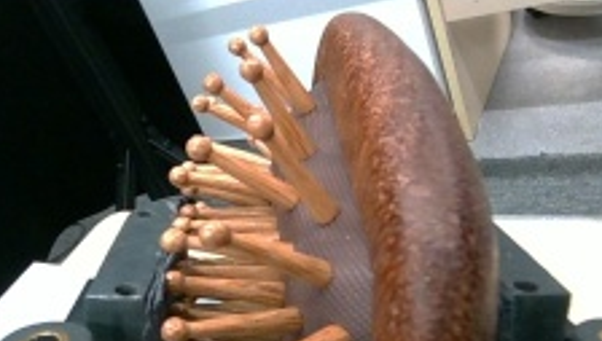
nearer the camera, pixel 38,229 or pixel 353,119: Pixel 353,119.
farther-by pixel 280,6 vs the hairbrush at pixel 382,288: 54.6 inches.
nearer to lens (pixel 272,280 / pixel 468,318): Pixel 468,318.
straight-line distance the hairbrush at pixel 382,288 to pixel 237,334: 1.0 inches.
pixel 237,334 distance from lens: 3.2 inches.
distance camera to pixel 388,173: 2.7 inches.
